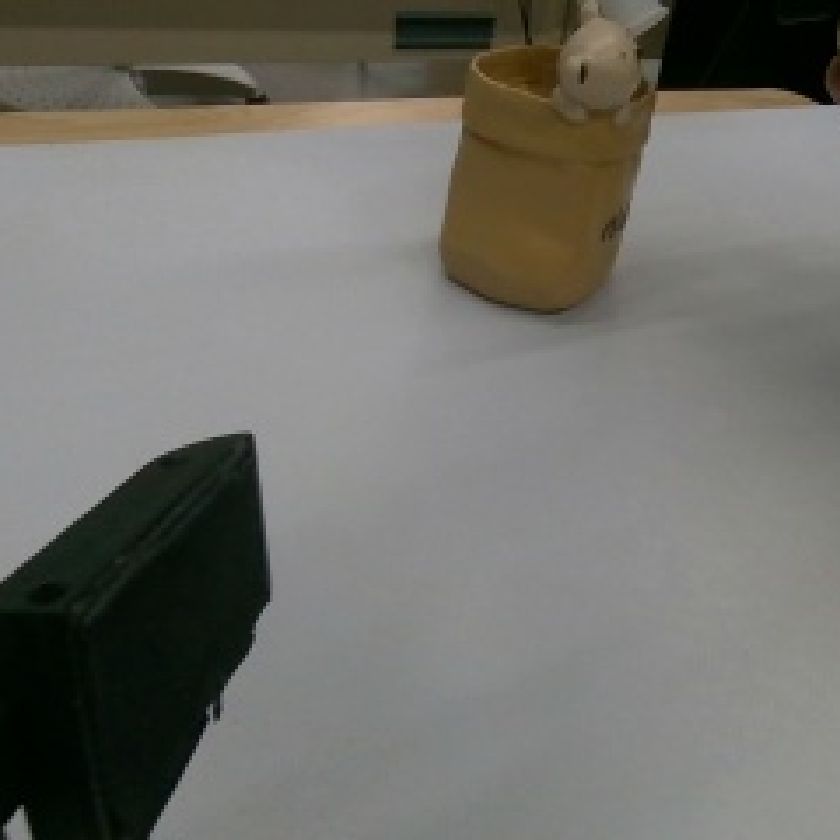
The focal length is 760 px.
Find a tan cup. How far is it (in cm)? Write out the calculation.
Position in the image: (544, 166)
Edge pixels: (455, 157), (628, 200)
Span in pixels = sqrt((628 - 455)^2 + (200 - 157)^2) = 178 px
Physical span: about 6.5 cm
Distance from the camera = focal length * physical span / span in pixels = 760 * 6.5 / 178 = 27.8 cm
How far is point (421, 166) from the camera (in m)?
0.383
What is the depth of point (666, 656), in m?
0.185
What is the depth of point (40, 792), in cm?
6.2
